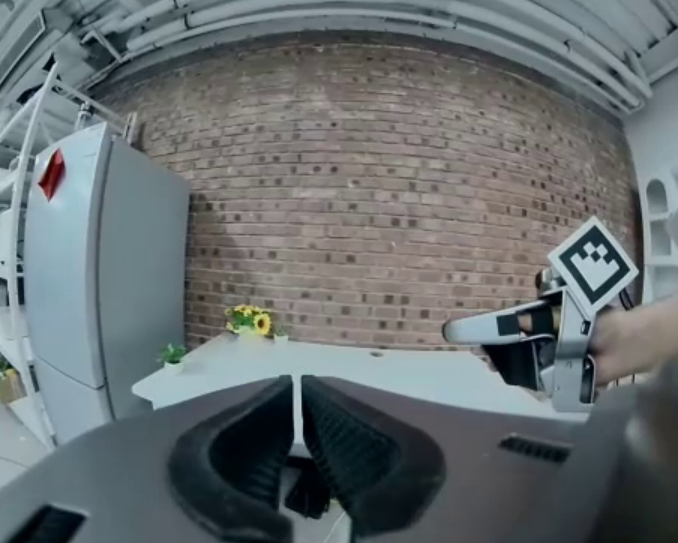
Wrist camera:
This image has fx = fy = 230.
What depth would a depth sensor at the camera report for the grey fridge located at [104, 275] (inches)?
17.9 in.
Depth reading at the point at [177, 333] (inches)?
34.2 in.
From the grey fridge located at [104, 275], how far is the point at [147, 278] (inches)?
8.1 in.
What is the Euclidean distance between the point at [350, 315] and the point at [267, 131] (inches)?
38.5 in.
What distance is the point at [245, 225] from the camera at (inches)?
38.8 in.
